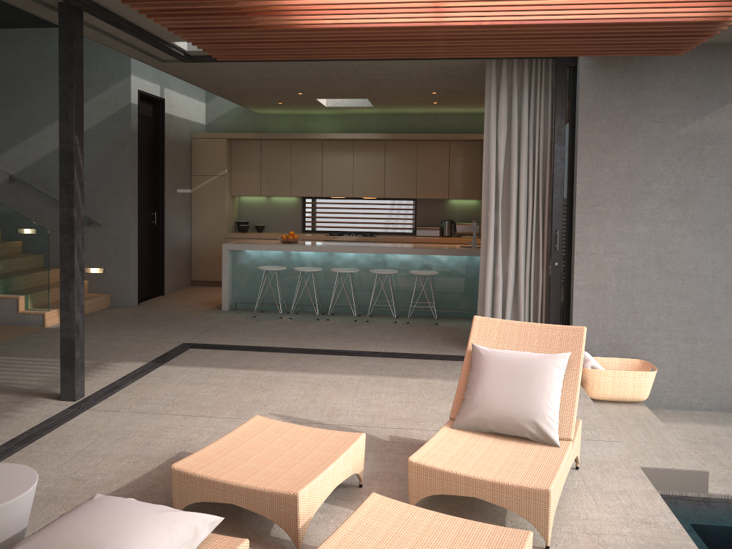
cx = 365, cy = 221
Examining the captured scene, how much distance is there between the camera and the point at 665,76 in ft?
18.4

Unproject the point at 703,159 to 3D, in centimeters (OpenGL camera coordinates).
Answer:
(299, 55, -560)

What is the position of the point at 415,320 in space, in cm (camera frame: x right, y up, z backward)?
(63, -125, -799)

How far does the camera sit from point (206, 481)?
2933mm

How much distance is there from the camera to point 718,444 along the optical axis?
4904mm

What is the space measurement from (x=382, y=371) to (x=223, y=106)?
6.87 metres

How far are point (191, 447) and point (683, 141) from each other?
15.6ft

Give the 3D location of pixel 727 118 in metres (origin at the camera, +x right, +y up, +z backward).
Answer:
(3.18, 0.91, -5.56)

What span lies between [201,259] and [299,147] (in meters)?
2.49

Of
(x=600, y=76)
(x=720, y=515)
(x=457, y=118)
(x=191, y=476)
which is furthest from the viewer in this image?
(x=457, y=118)

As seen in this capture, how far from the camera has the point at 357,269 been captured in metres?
8.04

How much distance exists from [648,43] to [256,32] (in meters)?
2.98

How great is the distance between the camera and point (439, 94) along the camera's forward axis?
851 centimetres

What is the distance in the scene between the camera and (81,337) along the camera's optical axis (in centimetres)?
479

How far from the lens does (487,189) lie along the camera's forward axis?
630 cm

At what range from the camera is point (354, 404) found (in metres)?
4.82

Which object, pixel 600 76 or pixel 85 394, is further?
pixel 600 76

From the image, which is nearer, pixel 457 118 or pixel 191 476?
pixel 191 476

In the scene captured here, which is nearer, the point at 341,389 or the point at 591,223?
the point at 341,389

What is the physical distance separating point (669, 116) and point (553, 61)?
1198 millimetres

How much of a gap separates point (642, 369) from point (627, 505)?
262 centimetres

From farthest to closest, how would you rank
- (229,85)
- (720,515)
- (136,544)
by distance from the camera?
1. (229,85)
2. (720,515)
3. (136,544)

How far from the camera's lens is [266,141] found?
10612 mm
